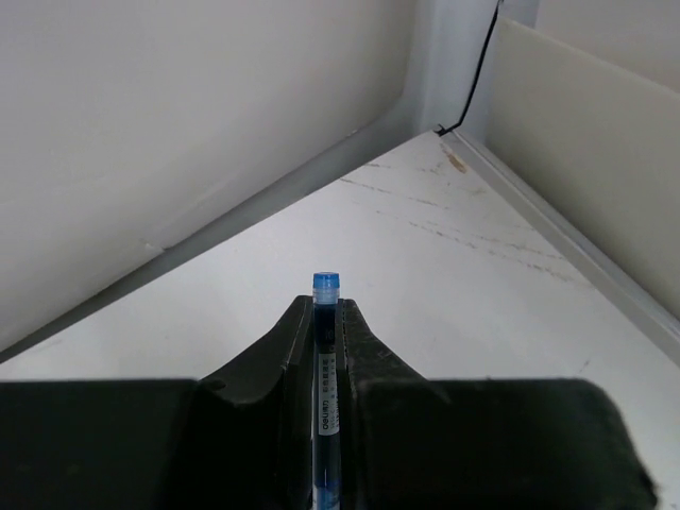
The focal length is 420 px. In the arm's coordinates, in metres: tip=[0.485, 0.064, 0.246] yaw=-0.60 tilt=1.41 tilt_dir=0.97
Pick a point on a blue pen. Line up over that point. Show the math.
Blue pen: at (322, 324)
Going straight down, the gripper lands at: (334, 414)
Offset right in the image: about 0.000 m
Offset up in the image: about -0.014 m (measured in the arm's xy plane; from this camera angle, the point appears above the landing spot)
Image right, in the arm's axes = (cos(yaw), sin(yaw)) = (cos(-0.60), sin(-0.60)) = (0.825, -0.565)
Image up, in the arm's axes = (-sin(yaw), cos(yaw)) = (0.565, 0.825)
Move = offset right * image right + offset up * image up = 0.000 * (0.825, -0.565) + (-0.014) * (0.565, 0.825) = (-0.008, -0.012) m
Target = tip + move = (0.485, 0.064) + (-0.008, -0.012) = (0.477, 0.052) m
Length of the move = sqrt((-0.008)^2 + (-0.012)^2) = 0.014 m
Lined up already (within 0.02 m)? 0.014 < 0.02, so yes
